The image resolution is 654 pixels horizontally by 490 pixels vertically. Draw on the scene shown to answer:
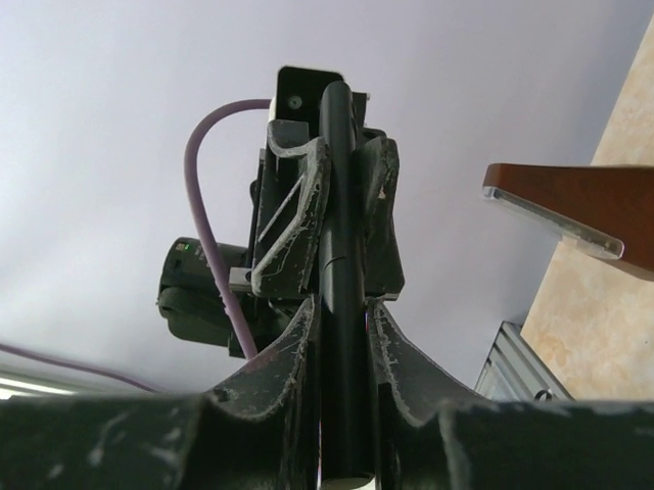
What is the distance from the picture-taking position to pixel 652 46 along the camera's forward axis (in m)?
0.515

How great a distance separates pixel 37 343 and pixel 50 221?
0.692 feet

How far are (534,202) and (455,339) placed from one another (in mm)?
382

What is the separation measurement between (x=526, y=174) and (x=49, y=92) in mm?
618

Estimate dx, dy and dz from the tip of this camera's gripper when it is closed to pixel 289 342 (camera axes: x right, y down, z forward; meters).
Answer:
(-0.016, 0.002, -0.043)

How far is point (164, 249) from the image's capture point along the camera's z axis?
2.248ft

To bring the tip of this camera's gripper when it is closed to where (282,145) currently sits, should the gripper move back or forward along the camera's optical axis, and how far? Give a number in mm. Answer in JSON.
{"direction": "forward", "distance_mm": 70}

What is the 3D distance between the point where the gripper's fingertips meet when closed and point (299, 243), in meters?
0.032

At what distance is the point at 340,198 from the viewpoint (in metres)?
0.153

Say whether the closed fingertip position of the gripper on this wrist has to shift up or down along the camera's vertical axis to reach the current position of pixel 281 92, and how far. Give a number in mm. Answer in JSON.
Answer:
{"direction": "up", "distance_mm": 113}

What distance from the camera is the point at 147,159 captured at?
0.646m

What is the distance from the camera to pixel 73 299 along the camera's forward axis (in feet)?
2.340

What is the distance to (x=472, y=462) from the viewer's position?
0.031m

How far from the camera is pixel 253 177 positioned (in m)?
0.648

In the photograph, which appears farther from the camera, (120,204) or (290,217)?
(120,204)

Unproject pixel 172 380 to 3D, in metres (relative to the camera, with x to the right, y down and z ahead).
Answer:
(-0.256, 0.226, 0.755)

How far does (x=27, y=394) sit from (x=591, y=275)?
861mm

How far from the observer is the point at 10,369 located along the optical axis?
0.748 meters

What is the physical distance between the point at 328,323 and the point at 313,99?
0.615ft

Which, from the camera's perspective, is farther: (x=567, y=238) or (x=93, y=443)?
(x=567, y=238)

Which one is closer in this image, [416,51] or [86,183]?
[416,51]

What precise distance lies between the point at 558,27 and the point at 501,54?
0.281ft

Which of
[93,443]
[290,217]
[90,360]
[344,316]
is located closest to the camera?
[93,443]

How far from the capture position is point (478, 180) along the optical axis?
2.120 feet

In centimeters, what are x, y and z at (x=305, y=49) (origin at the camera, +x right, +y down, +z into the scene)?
(-2.8, -26.3, 59.8)

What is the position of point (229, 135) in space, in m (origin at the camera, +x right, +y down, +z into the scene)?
(-0.135, -0.154, 0.632)

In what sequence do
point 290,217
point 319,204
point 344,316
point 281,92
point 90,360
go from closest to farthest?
point 344,316 < point 319,204 < point 290,217 < point 281,92 < point 90,360
